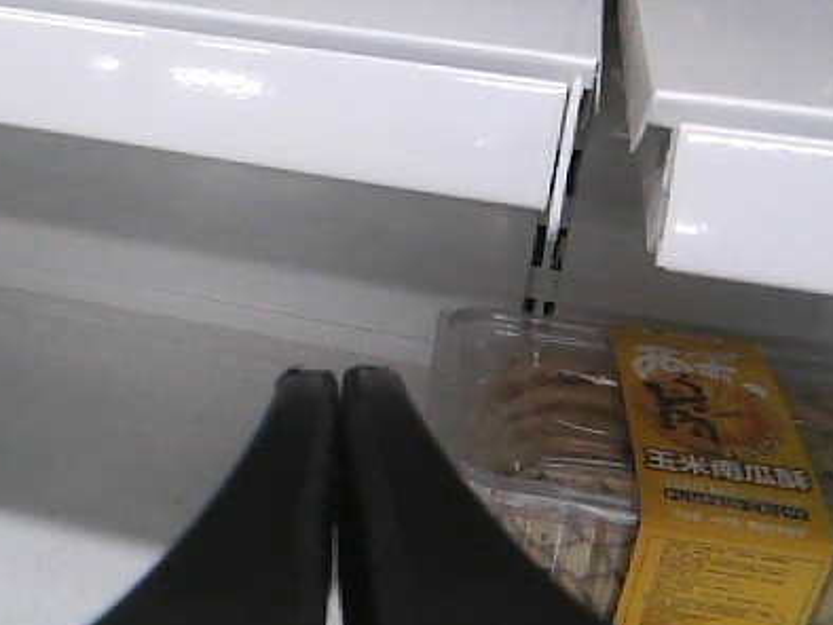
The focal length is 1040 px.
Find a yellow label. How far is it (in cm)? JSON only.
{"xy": [734, 550], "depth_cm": 40.5}
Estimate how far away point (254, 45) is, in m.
0.239
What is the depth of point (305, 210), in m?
0.652
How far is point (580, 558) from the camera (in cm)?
43.7
